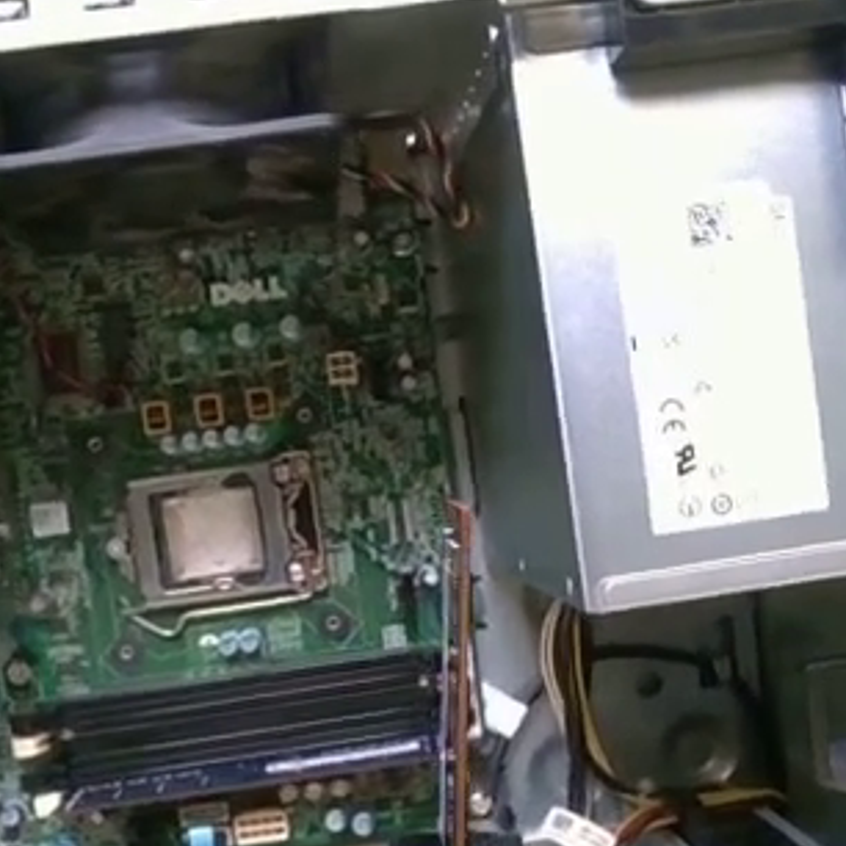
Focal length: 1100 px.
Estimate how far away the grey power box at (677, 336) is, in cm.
25.4
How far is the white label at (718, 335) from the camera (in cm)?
25.6
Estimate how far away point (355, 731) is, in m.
0.389
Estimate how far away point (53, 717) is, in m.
0.382
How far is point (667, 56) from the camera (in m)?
0.245
